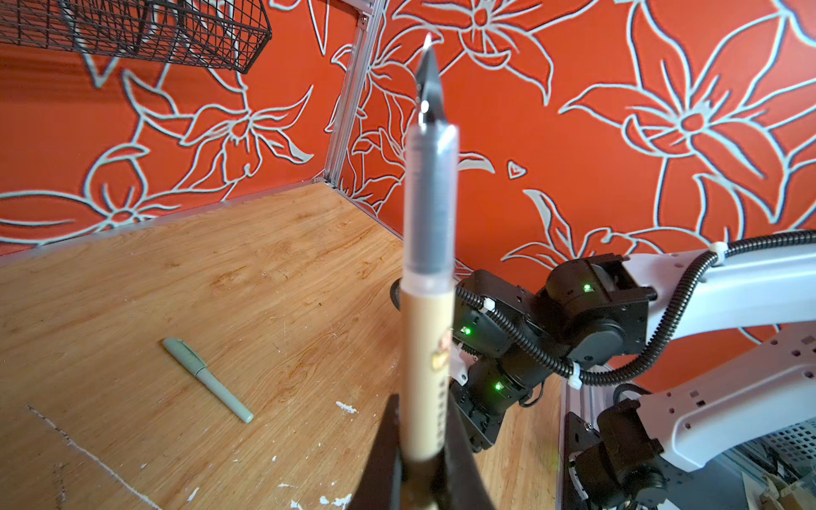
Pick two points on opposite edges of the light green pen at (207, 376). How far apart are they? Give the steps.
Actual size ≈ 13.9 cm
Edges: (167, 338), (252, 419)
Size in the image = sqrt((252 - 167)^2 + (419 - 338)^2) = 117 px
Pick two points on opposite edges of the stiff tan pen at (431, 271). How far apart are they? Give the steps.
Actual size ≈ 1.1 cm
Edges: (403, 271), (453, 272)
Size in the image = sqrt((453 - 403)^2 + (272 - 271)^2) = 50 px
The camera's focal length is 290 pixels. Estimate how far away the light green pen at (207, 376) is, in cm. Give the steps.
Depth = focal length * actual size / size in the image = 290 * 13.9 / 117 = 34.5 cm
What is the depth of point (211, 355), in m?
0.355
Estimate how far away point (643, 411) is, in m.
0.355
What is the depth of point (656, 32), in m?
0.454
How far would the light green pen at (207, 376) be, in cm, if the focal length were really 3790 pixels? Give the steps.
Depth = focal length * actual size / size in the image = 3790 * 13.9 / 117 = 450.3 cm
